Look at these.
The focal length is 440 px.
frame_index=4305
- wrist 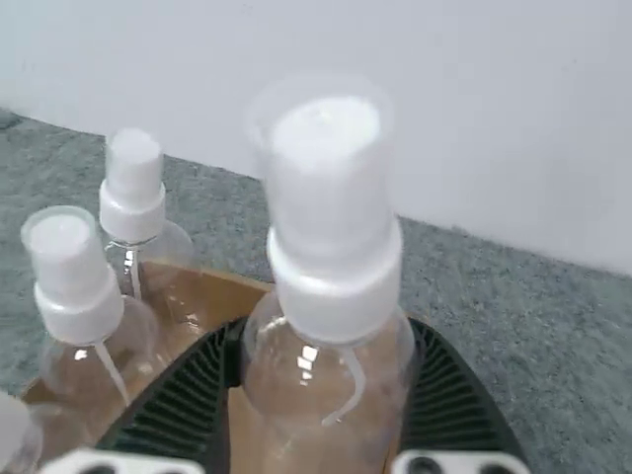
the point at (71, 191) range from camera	38 centimetres
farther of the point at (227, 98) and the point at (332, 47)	the point at (227, 98)
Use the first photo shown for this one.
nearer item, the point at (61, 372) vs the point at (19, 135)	the point at (61, 372)
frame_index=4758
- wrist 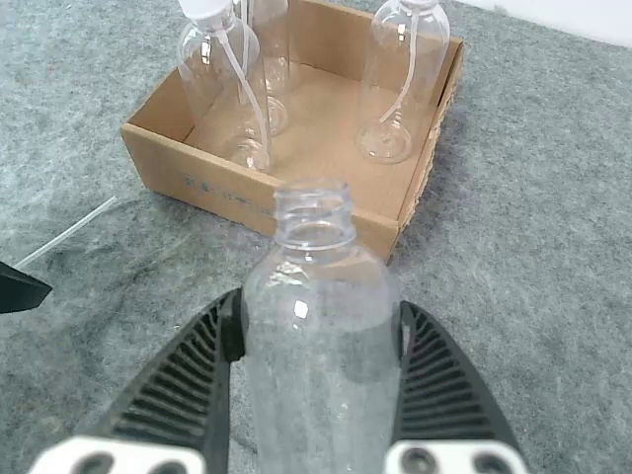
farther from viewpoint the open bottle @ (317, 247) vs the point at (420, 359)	the open bottle @ (317, 247)
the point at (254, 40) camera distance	23 centimetres
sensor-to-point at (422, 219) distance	27 centimetres
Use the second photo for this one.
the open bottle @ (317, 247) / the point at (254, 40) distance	15 centimetres
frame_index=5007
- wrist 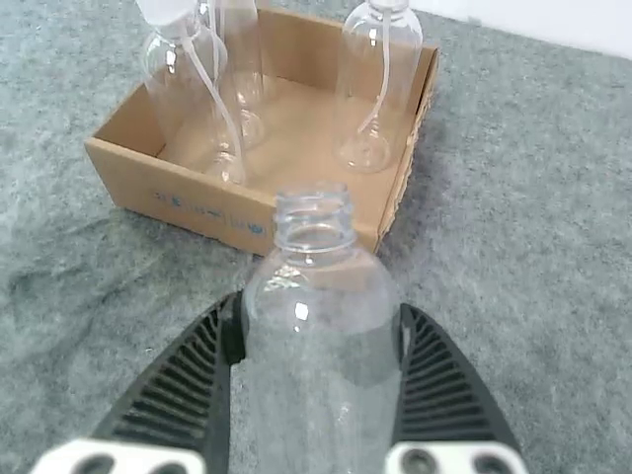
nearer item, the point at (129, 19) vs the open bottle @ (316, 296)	the open bottle @ (316, 296)
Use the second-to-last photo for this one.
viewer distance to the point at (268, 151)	29 centimetres
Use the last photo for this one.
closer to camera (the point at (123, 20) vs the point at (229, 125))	the point at (229, 125)
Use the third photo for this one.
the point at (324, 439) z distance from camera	13 centimetres
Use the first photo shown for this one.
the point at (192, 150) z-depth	41 centimetres
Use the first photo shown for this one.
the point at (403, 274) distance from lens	33 centimetres
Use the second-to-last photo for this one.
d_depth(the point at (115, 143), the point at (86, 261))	4 centimetres
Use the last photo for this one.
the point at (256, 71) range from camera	31 centimetres
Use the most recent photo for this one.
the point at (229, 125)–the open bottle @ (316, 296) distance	16 centimetres
